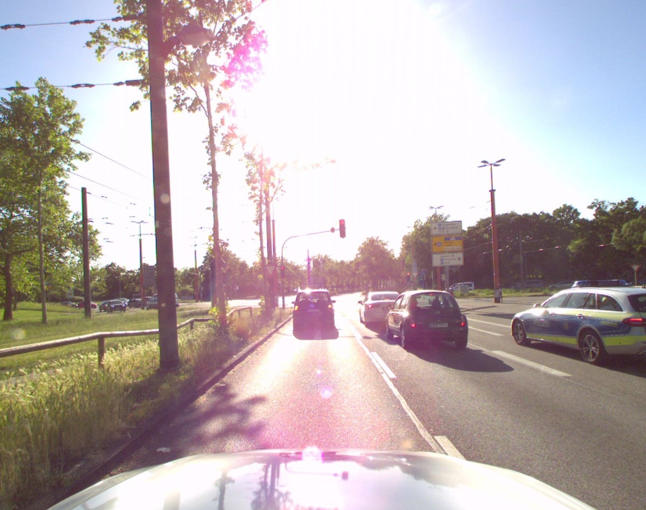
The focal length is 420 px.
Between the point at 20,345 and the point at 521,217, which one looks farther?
the point at 521,217

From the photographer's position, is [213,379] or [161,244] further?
[161,244]

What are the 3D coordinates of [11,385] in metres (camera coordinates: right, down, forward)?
(-3.50, 1.45, 4.48)

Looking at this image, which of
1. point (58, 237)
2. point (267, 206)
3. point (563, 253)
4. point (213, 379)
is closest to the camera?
point (213, 379)

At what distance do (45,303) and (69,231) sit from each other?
1596cm

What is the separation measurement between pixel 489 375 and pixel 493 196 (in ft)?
114

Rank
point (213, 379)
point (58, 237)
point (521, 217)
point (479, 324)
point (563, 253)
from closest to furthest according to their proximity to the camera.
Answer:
point (213, 379) < point (479, 324) < point (58, 237) < point (563, 253) < point (521, 217)

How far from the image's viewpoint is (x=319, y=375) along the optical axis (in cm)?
761

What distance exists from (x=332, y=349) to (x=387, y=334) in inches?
127

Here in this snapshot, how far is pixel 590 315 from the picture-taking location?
8.31 metres

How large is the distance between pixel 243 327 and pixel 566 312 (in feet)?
30.2

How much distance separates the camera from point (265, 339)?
12.8 m

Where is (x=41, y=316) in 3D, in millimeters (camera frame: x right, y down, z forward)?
(-14864, 3180, 21386)

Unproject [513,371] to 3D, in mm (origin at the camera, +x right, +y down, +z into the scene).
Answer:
(3462, 2111, 7626)

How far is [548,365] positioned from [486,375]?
1711 mm

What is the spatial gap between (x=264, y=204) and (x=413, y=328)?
13.2 meters

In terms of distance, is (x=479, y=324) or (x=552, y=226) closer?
(x=479, y=324)

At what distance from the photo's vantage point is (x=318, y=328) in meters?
16.8

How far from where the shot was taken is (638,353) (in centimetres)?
713

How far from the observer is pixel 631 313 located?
7436 millimetres

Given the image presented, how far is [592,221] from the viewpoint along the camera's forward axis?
73800 millimetres

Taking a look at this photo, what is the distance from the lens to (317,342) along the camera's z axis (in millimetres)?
12273

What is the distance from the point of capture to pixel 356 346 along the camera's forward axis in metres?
11.2
